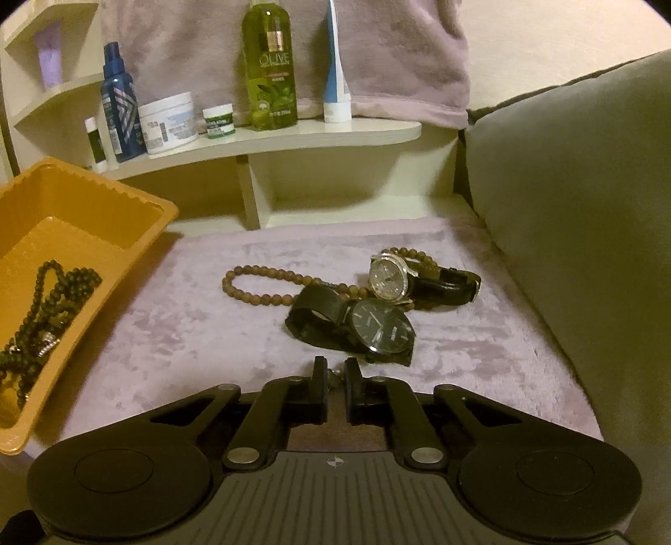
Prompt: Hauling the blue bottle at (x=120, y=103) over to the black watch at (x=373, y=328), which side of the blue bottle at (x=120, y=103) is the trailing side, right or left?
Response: left

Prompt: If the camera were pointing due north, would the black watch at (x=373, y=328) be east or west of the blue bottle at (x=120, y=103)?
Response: east

